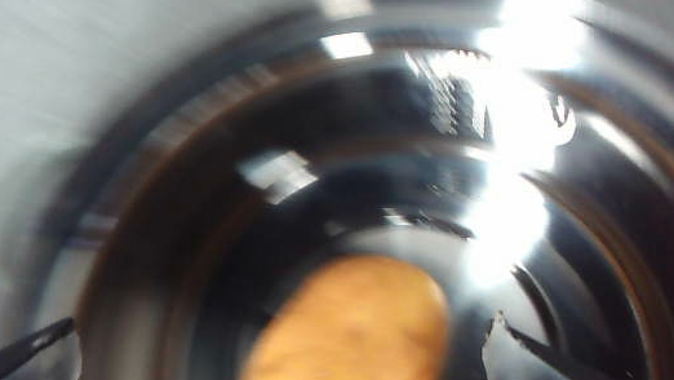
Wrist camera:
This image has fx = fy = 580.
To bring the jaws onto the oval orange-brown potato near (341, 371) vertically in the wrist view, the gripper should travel 38 mm down.
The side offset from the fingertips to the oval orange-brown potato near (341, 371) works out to 18 mm right.
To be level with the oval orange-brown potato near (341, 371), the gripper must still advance 39 mm.
